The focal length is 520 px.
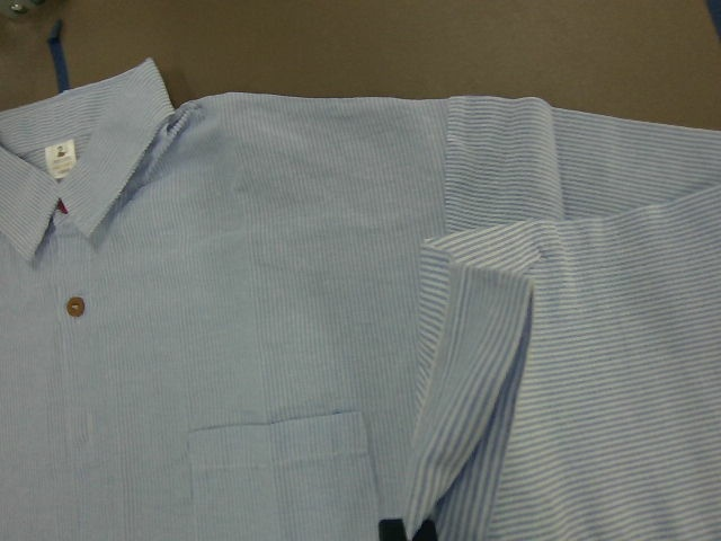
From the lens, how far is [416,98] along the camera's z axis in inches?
11.82

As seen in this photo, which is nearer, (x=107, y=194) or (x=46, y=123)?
(x=107, y=194)

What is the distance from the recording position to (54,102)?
368mm

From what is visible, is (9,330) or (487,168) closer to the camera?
(487,168)

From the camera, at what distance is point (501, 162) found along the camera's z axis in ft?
0.93

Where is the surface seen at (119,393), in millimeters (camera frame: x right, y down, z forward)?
(-152, 79, 327)

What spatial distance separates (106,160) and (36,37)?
12.5cm

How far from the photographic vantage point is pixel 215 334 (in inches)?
12.37

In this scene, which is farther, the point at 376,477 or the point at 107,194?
the point at 107,194

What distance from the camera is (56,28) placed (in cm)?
37.2

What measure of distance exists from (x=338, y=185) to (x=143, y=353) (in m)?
0.16

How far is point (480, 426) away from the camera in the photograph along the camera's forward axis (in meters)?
0.17

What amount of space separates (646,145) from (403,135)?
127mm

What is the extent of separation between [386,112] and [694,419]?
0.732 ft

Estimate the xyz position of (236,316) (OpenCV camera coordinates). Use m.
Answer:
(-0.075, 0.028, 0.312)

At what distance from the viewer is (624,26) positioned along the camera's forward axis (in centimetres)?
27.5

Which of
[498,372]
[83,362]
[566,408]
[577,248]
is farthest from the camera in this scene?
[83,362]

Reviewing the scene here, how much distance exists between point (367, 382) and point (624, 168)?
17.6 cm

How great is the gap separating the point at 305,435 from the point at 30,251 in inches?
9.01

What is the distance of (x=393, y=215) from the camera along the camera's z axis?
11.64 inches

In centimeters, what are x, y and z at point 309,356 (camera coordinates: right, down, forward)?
(-3.0, 5.0, 29.6)

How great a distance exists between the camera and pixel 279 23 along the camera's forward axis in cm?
32.9

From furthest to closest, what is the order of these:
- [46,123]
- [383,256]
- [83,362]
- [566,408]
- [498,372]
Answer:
[46,123] → [83,362] → [383,256] → [566,408] → [498,372]
